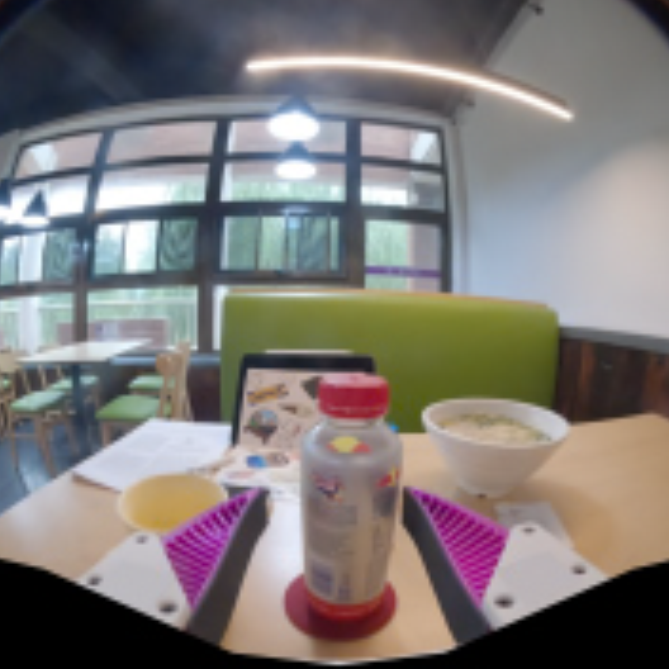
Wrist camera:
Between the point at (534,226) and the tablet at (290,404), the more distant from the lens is the point at (534,226).
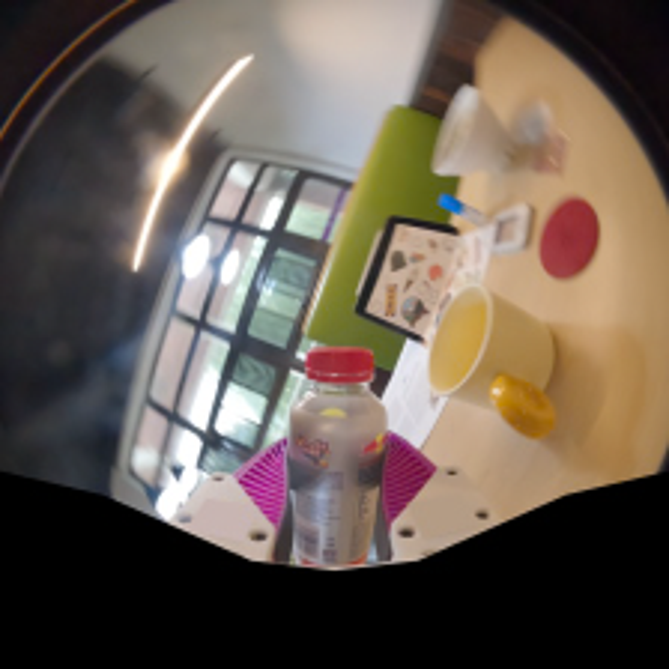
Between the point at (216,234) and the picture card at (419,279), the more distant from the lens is the point at (216,234).
